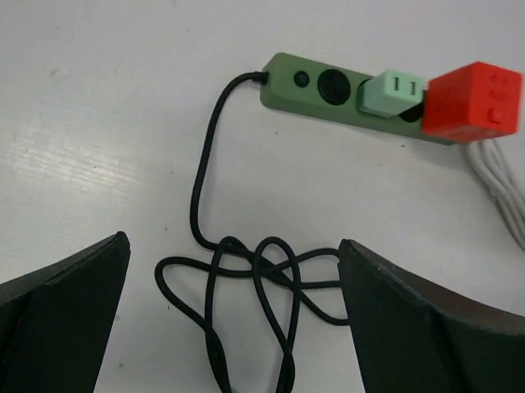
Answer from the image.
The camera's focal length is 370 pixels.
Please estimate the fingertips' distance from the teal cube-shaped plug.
24.7 cm

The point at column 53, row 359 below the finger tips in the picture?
yes

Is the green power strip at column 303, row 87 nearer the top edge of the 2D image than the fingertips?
yes

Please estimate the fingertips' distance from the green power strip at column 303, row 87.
24.3 cm

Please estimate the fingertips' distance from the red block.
29.7 cm

